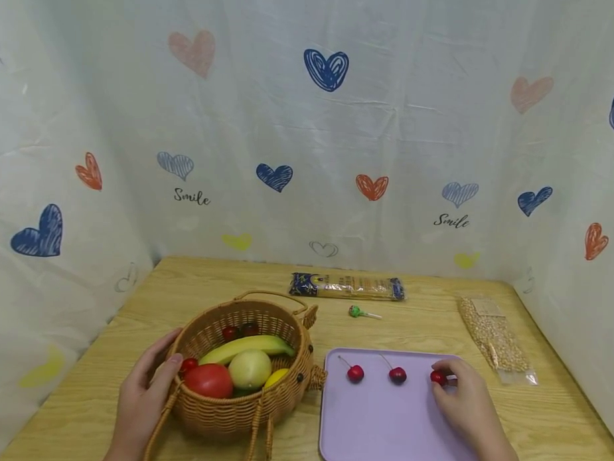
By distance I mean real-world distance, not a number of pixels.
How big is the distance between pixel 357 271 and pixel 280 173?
38.0 cm

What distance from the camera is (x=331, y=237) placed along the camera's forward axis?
793mm

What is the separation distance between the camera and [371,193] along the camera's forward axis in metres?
0.676

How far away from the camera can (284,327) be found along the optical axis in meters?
0.644

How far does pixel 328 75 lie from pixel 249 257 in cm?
56.3

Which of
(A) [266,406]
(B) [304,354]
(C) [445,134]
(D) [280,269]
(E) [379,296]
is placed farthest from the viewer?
(D) [280,269]

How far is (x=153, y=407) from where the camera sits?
0.438 m

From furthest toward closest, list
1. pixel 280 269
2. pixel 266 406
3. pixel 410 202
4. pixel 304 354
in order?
pixel 280 269
pixel 410 202
pixel 304 354
pixel 266 406

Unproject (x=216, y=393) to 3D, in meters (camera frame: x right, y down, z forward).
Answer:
(-0.140, 0.284, 0.512)

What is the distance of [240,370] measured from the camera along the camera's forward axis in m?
0.540

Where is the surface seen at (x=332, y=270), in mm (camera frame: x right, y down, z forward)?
(72, 123, 853)

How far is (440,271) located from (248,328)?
0.545 meters

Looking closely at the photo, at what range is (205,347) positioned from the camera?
619 mm

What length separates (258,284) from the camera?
81.4 cm

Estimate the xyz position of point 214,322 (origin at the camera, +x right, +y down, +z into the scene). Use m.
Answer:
(-0.174, 0.194, 0.623)

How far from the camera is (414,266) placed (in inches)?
33.08

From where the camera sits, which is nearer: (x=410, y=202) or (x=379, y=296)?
(x=410, y=202)

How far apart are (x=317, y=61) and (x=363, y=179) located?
0.257 metres

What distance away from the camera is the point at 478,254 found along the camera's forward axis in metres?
0.788

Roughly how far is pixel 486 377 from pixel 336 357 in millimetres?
325

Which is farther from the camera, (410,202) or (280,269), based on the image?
(280,269)

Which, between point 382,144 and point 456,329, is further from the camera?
point 456,329

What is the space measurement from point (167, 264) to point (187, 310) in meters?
0.181
